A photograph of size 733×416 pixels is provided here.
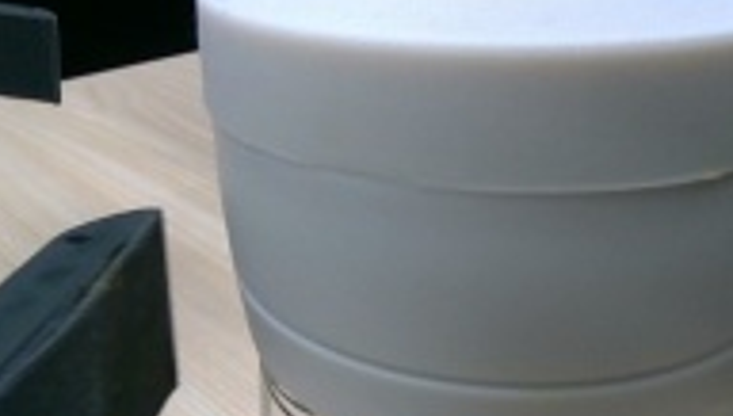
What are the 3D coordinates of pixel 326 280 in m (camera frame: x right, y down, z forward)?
(-0.003, 0.006, 0.065)

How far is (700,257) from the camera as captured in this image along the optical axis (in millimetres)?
59

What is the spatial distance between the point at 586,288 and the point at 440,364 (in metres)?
0.013

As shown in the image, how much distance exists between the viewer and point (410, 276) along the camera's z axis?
6.0cm

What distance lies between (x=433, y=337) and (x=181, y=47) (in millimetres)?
1525

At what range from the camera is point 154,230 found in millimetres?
95

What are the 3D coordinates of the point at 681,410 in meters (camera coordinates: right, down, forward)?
(0.026, 0.016, 0.066)

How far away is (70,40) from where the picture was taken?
4.547ft

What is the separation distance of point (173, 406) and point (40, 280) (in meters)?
0.174

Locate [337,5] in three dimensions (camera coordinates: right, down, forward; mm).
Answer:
(-2, -15, 60)

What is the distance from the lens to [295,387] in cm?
7.5

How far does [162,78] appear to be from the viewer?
553mm

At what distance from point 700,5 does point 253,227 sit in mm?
39

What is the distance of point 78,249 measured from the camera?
3.48 inches

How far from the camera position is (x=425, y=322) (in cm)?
6.2

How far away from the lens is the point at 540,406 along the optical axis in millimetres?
63
